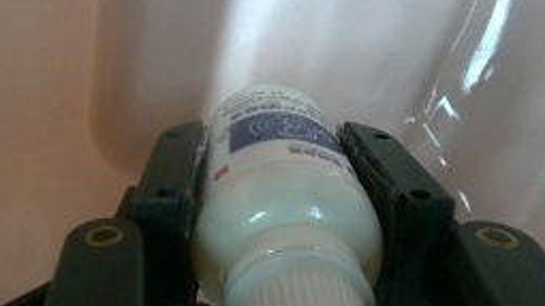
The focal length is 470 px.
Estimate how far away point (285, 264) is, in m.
0.066
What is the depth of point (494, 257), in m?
0.066
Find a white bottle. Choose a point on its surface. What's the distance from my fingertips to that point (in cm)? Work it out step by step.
Where the fingertips would meet: at (262, 176), depth ≈ 11.2 cm
White bottle: at (287, 232), depth ≈ 7.0 cm
Forward = object depth − fingertip depth = 7.0 − 11.2 = -4.2 cm
Right of the fingertips ≈ 0.0 cm
Down from the fingertips ≈ 0.5 cm
Straight-line distance = √(forward² + right² + down²) = √((-4.2)² + 0.0² + 0.5²) = 4.2 cm
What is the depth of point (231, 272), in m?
0.069
